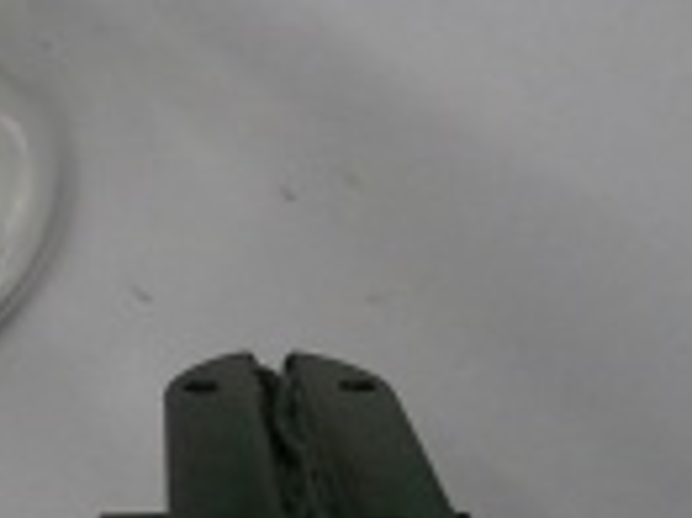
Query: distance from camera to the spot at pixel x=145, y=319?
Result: 169 mm.
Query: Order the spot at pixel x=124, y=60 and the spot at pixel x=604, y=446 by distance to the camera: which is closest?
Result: The spot at pixel x=604, y=446.
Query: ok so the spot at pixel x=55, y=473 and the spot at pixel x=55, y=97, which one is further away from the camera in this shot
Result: The spot at pixel x=55, y=97.
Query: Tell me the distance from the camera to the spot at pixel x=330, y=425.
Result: 91 mm.
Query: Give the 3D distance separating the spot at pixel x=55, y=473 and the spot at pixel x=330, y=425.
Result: 79 mm.
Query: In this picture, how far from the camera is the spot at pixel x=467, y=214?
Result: 179 mm.
